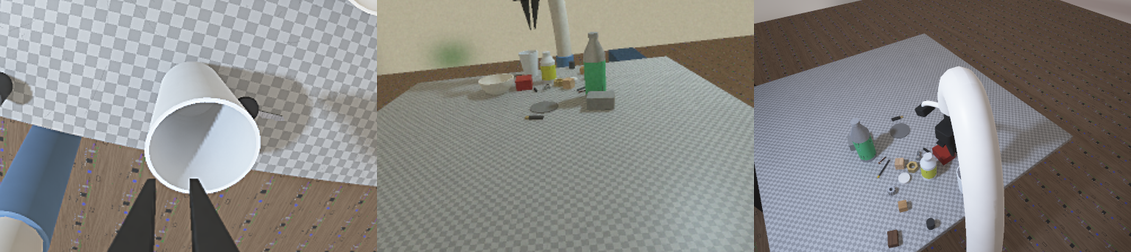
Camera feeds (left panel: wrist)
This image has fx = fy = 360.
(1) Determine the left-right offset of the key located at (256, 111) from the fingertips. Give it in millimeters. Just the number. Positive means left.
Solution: -83
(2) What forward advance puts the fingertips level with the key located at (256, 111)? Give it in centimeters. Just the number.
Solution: 19.0
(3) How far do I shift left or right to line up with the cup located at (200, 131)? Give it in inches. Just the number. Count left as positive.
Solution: -1.0
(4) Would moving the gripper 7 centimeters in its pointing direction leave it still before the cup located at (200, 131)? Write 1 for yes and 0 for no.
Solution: 1
